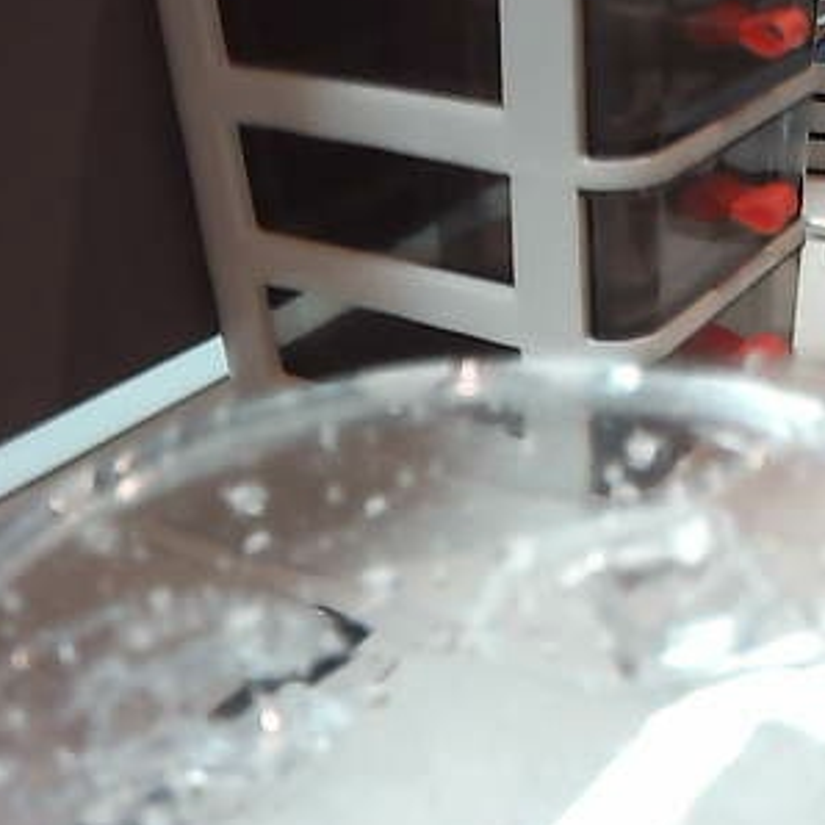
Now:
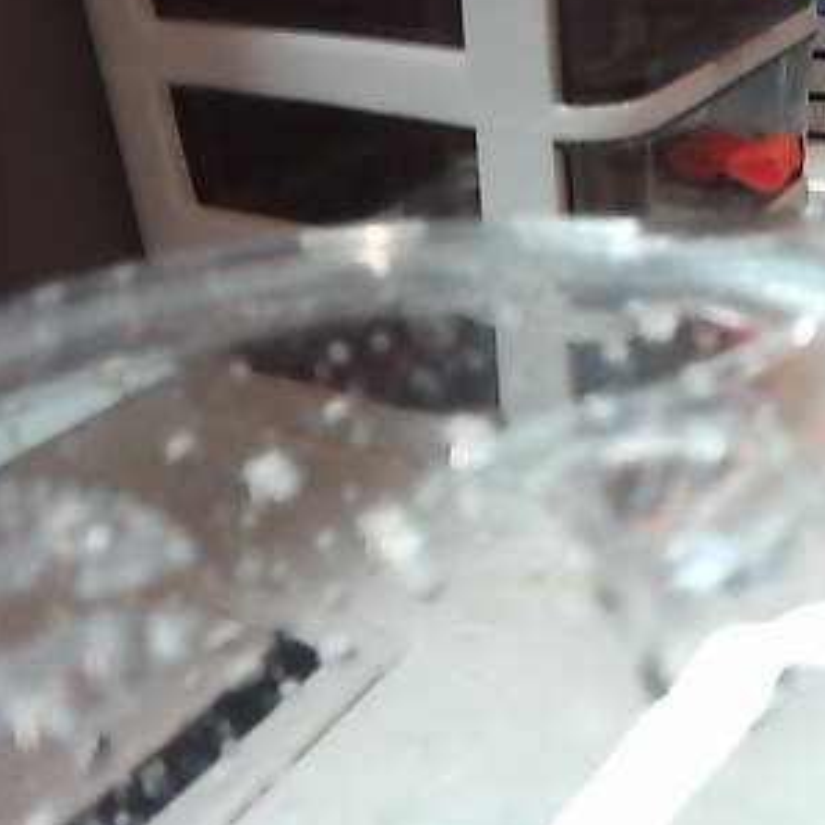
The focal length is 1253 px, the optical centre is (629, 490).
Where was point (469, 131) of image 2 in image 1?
[503, 176]
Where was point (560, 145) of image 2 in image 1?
[583, 192]
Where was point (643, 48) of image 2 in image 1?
[658, 107]
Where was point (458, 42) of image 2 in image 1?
[496, 100]
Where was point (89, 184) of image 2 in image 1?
[162, 207]
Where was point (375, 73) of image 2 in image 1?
[422, 122]
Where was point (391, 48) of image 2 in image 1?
[438, 101]
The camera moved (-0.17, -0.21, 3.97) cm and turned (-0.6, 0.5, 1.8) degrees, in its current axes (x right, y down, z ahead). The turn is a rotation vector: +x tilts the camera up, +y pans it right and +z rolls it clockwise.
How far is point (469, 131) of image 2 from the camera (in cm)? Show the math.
Same point in image 1: (503, 176)
Lens distortion: small
Without the rotation = (503, 176) rotated by (0.6, -0.5, -1.8) degrees = (482, 166)
Disparity in y = 166 - 131 = 35 px
Pixels from centre = 166 - 490 = -324 px
Depth = (focal length · move down - pixels from centre · move ahead) / disparity = (1253 · (-0.21) - (-324) · 3.97) / 35 = (-263.13 - (-1286.28)) / 35 = 1023.15 / 35 = 29.2 cm
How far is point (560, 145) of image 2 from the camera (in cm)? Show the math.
Same point in image 1: (583, 192)
Lens distortion: small
Without the rotation = (583, 192) rotated by (0.6, -0.5, -1.8) degrees = (562, 180)
Disparity in y = 180 - 145 = 35 px
Pixels from centre = 180 - 490 = -310 px
Depth = (focal length · move down - pixels from centre · move ahead) / disparity = (1253 · (-0.21) - (-310) · 3.97) / 35 = (-263.13 - (-1230.7)) / 35 = 967.57 / 35 = 27.6 cm
